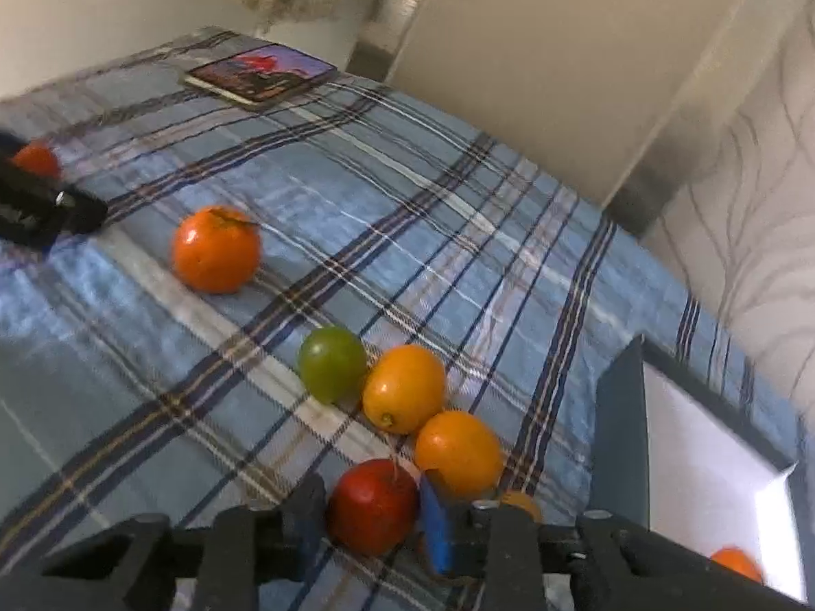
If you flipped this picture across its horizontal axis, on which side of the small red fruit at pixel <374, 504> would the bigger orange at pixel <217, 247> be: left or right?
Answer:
Left.
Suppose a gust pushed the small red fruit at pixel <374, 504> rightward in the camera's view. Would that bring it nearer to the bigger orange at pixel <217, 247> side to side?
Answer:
No.
